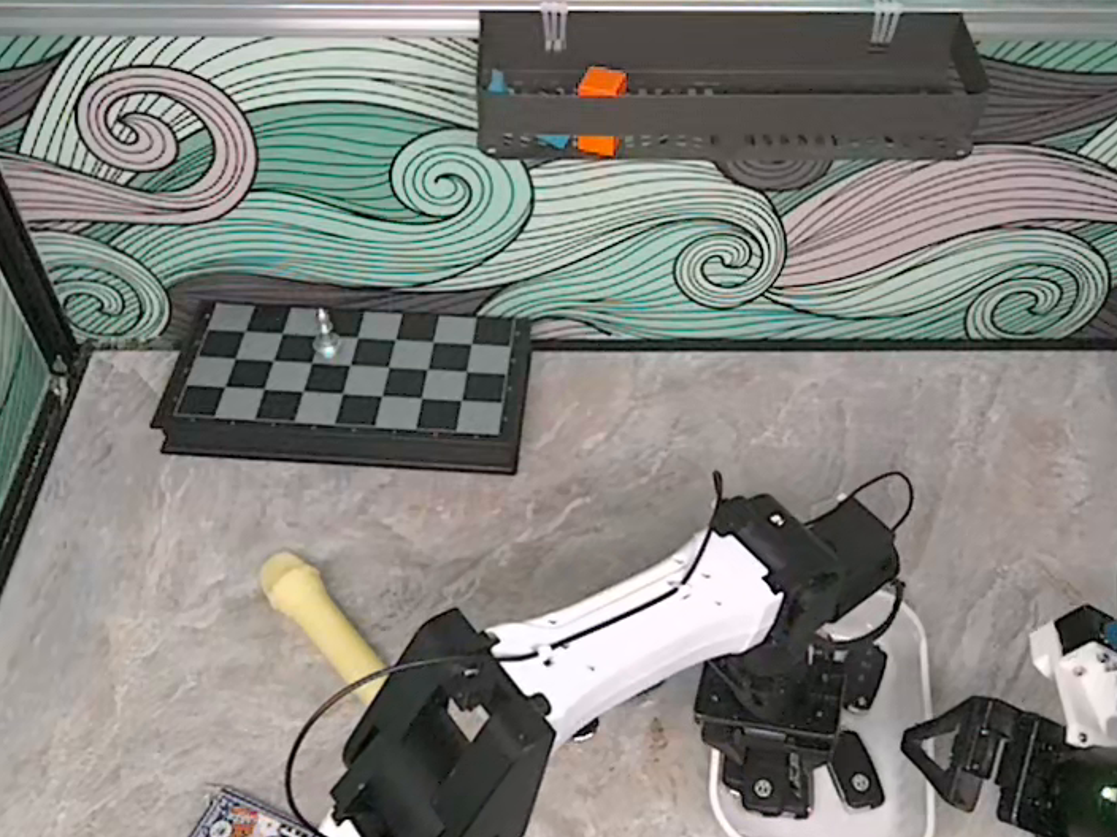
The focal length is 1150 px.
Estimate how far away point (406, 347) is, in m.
1.200
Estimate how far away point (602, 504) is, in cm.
110.5
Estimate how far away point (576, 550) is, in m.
1.063
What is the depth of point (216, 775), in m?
0.926
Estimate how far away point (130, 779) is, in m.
0.928
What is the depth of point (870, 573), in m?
0.778
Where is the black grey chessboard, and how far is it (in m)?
(256, 379), 1.155 m
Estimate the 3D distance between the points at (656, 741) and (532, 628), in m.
0.383
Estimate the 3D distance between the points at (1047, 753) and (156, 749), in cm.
67.6
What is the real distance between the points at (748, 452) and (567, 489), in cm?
18.8
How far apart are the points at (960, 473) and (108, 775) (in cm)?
81.6
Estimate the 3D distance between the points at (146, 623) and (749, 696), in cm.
54.2
